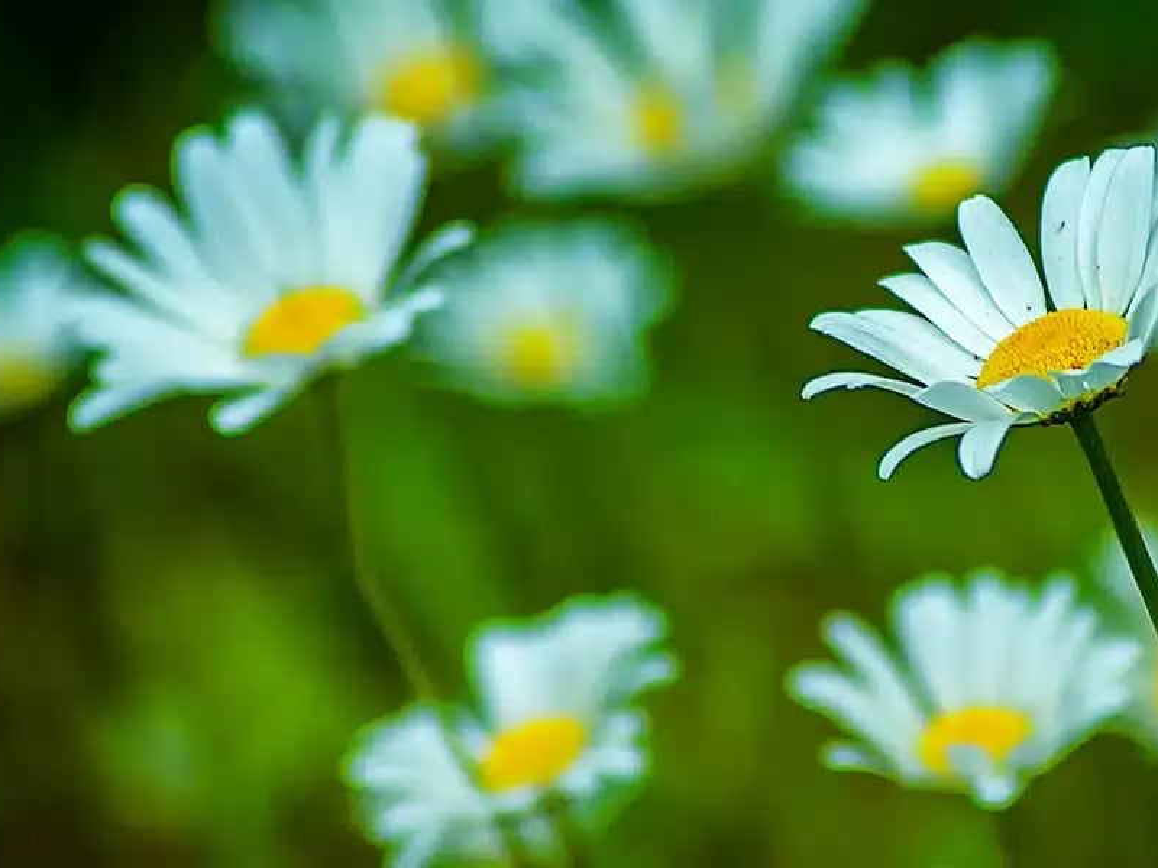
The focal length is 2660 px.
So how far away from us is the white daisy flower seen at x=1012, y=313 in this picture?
The depth of the white daisy flower seen at x=1012, y=313 is 27.3 centimetres.
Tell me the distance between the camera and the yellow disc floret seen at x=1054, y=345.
The camera sees the yellow disc floret seen at x=1054, y=345 at a depth of 26.2 centimetres.
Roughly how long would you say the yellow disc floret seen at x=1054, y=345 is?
Physically, the yellow disc floret seen at x=1054, y=345 is about 1.5 centimetres in length.
